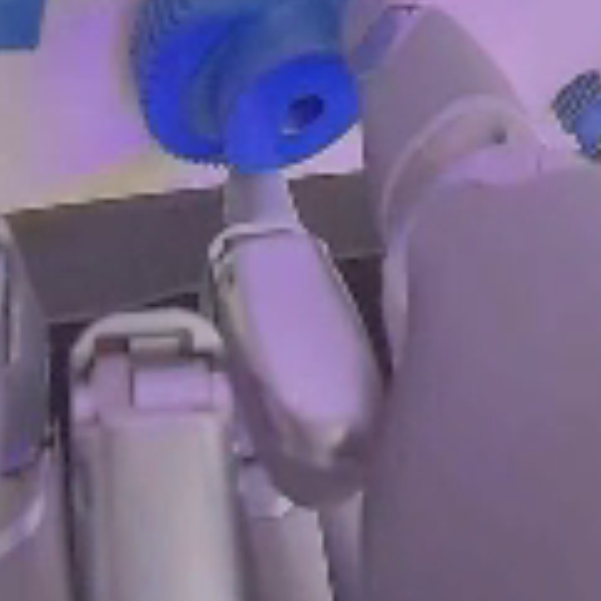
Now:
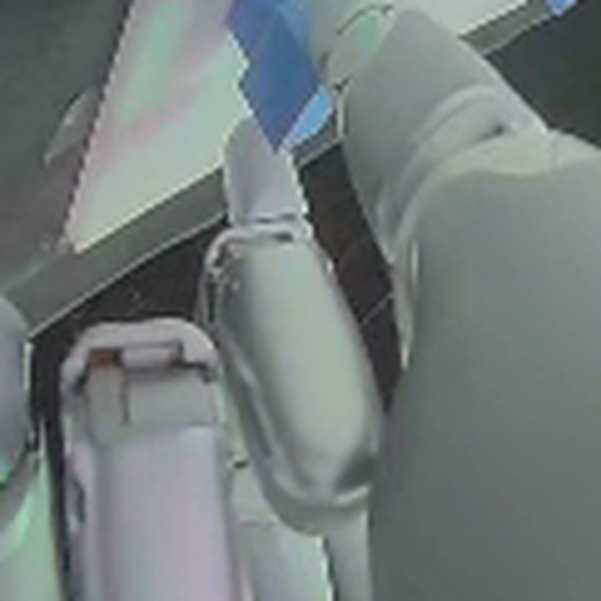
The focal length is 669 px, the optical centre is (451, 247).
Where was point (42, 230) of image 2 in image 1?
out of view
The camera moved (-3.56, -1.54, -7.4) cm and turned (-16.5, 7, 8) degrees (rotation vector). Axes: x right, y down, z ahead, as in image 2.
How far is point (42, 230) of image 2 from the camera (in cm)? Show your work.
Same point in image 1: out of view, so can't triangulate
Estimated depth: about 15.3 cm
